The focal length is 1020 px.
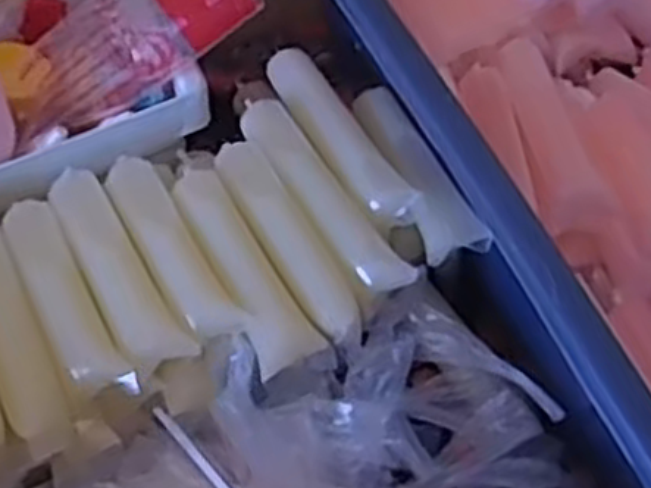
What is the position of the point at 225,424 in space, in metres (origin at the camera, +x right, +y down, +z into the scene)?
(-0.044, 0.080, 0.465)

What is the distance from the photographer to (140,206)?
1.606 ft

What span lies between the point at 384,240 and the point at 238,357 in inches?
3.50

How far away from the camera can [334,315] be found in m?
0.47

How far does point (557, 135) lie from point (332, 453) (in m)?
0.20

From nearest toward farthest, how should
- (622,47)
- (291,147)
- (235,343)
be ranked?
(235,343)
(291,147)
(622,47)

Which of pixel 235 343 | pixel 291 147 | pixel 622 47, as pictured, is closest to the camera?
pixel 235 343

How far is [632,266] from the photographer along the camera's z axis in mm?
523

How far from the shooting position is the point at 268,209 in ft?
1.62

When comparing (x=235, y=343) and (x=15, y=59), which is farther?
(x=15, y=59)

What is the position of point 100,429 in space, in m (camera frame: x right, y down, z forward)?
(-0.097, 0.080, 0.455)

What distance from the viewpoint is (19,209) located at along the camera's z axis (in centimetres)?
48.6

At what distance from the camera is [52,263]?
47.2cm

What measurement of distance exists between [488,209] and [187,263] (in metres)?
0.14

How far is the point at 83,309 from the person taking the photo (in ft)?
1.51

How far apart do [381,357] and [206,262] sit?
0.302 ft

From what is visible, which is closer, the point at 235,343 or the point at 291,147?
the point at 235,343

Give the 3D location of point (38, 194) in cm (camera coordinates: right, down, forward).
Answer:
(-13.4, -2.3, 48.8)

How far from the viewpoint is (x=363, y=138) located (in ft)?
1.70

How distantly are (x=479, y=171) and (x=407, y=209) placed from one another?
7.7cm

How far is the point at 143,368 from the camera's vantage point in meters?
0.45

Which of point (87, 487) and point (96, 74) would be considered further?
point (96, 74)

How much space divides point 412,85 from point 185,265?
0.435 ft
